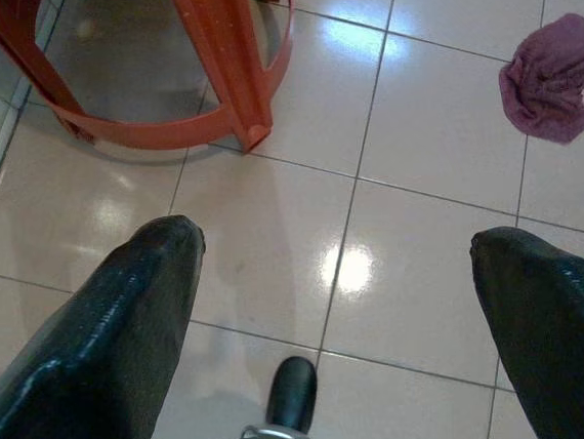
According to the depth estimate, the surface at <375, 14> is 78 centimetres from the camera.
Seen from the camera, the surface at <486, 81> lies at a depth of 76 centimetres.
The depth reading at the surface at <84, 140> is 71 centimetres.
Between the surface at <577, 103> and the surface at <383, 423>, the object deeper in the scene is the surface at <577, 103>.
